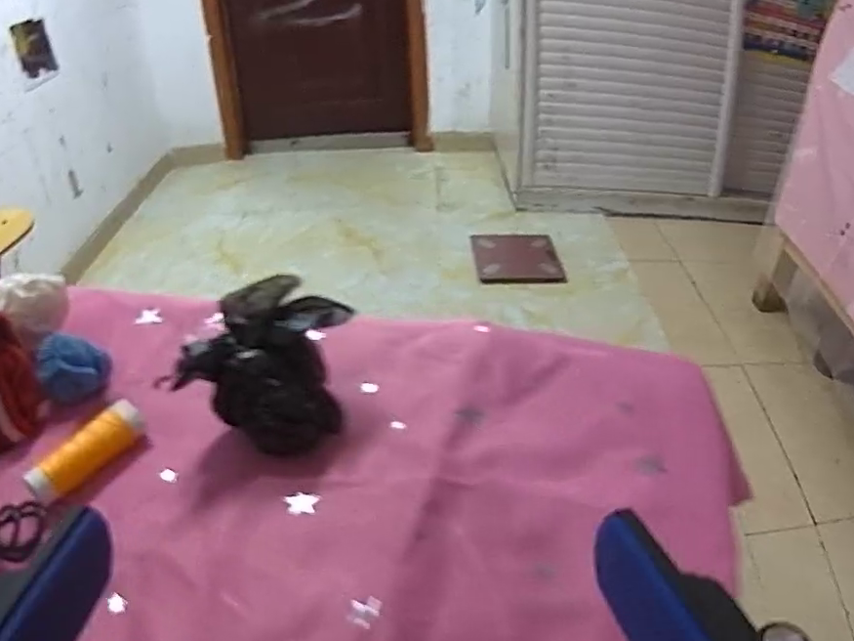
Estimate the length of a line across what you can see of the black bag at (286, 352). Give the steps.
Actual size ≈ 6.5 cm
Edges: (233, 428), (326, 297)
Size in the image = √((326 − 233)² + (428 − 297)²) = 161 px
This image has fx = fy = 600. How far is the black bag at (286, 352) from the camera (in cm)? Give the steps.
Distance from the camera = focal length × actual size ÷ size in the image = 600 × 6.5 ÷ 161 = 24.2 cm
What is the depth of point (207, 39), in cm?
225.0
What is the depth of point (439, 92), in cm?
234.2
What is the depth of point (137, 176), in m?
2.32
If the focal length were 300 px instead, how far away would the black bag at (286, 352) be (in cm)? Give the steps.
Distance from the camera = focal length × actual size ÷ size in the image = 300 × 6.5 ÷ 161 = 12.1 cm
